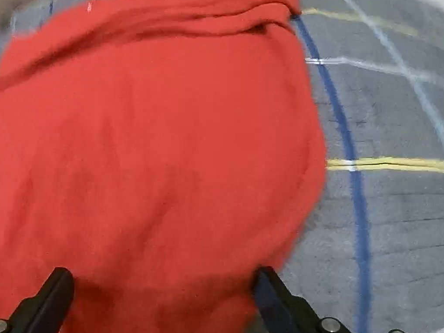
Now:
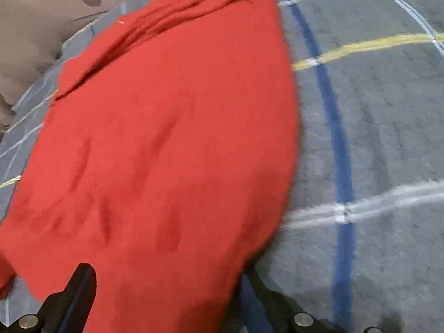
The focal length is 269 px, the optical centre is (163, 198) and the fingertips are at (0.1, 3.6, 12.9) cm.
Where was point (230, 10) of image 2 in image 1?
[245, 42]
